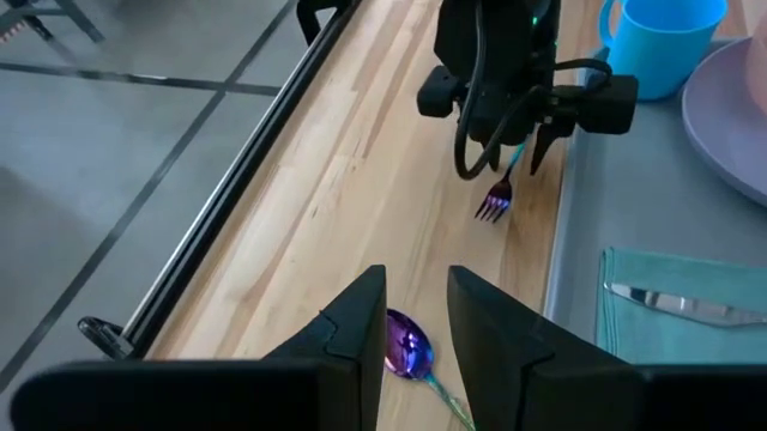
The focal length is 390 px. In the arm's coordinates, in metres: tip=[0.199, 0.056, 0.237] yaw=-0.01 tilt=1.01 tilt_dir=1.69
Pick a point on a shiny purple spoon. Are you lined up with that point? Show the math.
Shiny purple spoon: pixel (409, 347)
Spot straight below the gripper: (463, 427)
Offset right in the picture ≈ -0.037 m
Offset up in the picture ≈ 0.058 m
Picture right, in the arm's axes = (cos(yaw), sin(yaw)) = (cos(-0.01), sin(-0.01)) = (1.000, -0.010)
Picture up, in the arm's axes = (-sin(yaw), cos(yaw)) = (0.010, 1.000)
Move = offset right × picture right + offset up × picture up = -0.037 × (1.000, -0.010) + 0.058 × (0.010, 1.000) = (-0.036, 0.058) m
Goal = tip + move = (0.199, 0.056) + (-0.036, 0.058) = (0.163, 0.114) m
Length of the move = √((-0.036)² + 0.058²) = 0.068 m
Lined up (within 0.02 m)? 0.068 ≥ 0.02, so no
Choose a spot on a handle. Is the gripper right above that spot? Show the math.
Handle: pixel (435, 384)
Spot straight below the gripper: (463, 427)
Offset right in the picture ≈ -0.018 m
Offset up in the picture ≈ 0.032 m
Picture right, in the arm's axes = (cos(yaw), sin(yaw)) = (cos(-0.01), sin(-0.01)) = (1.000, -0.010)
Picture up, in the arm's axes = (-sin(yaw), cos(yaw)) = (0.010, 1.000)
Move = offset right × picture right + offset up × picture up = -0.018 × (1.000, -0.010) + 0.032 × (0.010, 1.000) = (-0.018, 0.032) m
Goal = tip + move = (0.199, 0.056) + (-0.018, 0.032) = (0.181, 0.088) m
Length of the move = √((-0.018)² + 0.032²) = 0.037 m
Lined up (within 0.02 m)? 0.037 ≥ 0.02, so no
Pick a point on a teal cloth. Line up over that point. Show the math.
Teal cloth: pixel (645, 335)
Spot straight below the gripper: (463, 427)
Offset right in the picture ≈ 0.147 m
Offset up in the picture ≈ 0.056 m
Picture right, in the arm's axes = (cos(yaw), sin(yaw)) = (cos(-0.01), sin(-0.01)) = (1.000, -0.010)
Picture up, in the arm's axes = (-sin(yaw), cos(yaw)) = (0.010, 1.000)
Move = offset right × picture right + offset up × picture up = 0.147 × (1.000, -0.010) + 0.056 × (0.010, 1.000) = (0.148, 0.055) m
Goal = tip + move = (0.199, 0.056) + (0.148, 0.055) = (0.347, 0.111) m
Length of the move = √(0.148² + 0.055²) = 0.158 m
Lined up before the move (within 0.02 m)? 0.158 ≥ 0.02, so no
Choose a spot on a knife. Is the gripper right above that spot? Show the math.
Knife: pixel (717, 315)
Spot straight below the gripper: (463, 427)
Offset right in the picture ≈ 0.204 m
Offset up in the picture ≈ 0.069 m
Picture right, in the arm's axes = (cos(yaw), sin(yaw)) = (cos(-0.01), sin(-0.01)) = (1.000, -0.010)
Picture up, in the arm's axes = (-sin(yaw), cos(yaw)) = (0.010, 1.000)
Move = offset right × picture right + offset up × picture up = 0.204 × (1.000, -0.010) + 0.069 × (0.010, 1.000) = (0.205, 0.067) m
Goal = tip + move = (0.199, 0.056) + (0.205, 0.067) = (0.404, 0.123) m
Length of the move = √(0.205² + 0.067²) = 0.216 m
Lined up (within 0.02 m)? 0.216 ≥ 0.02, so no
